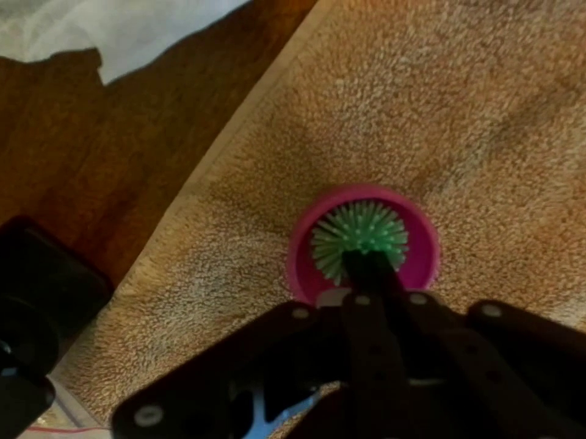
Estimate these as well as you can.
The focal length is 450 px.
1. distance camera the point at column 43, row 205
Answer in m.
about 0.194 meters
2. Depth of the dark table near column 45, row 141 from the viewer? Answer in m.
about 0.184 meters
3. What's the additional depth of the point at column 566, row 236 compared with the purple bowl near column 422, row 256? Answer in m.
about 0.041 meters
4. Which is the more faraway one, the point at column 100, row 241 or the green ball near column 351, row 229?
the point at column 100, row 241
